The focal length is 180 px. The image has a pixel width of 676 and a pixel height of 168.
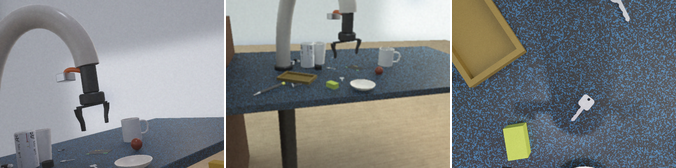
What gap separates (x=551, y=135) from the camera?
25.3 centimetres

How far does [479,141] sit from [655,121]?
10.00 inches

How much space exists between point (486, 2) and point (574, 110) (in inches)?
7.47

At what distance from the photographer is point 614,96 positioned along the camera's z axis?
0.251m

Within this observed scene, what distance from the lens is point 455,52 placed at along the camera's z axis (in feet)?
0.808

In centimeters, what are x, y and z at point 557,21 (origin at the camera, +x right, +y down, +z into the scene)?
(-0.9, -8.9, 25.0)

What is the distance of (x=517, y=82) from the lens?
0.827 ft

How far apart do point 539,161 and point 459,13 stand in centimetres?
23.8

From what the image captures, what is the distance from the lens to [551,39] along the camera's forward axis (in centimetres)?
25.0

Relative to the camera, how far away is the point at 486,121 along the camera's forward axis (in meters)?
0.254

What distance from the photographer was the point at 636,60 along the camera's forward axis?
25.0 cm

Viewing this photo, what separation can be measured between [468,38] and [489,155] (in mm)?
170

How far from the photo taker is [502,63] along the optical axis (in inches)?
9.38

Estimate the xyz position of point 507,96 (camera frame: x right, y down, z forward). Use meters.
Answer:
(-0.081, 0.018, 0.253)

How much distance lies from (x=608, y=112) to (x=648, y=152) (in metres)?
0.081

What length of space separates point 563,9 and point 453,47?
0.538 feet

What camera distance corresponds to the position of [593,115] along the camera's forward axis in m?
0.252

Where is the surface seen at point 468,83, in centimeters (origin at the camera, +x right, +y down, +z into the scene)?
(-13.0, 0.0, 23.9)
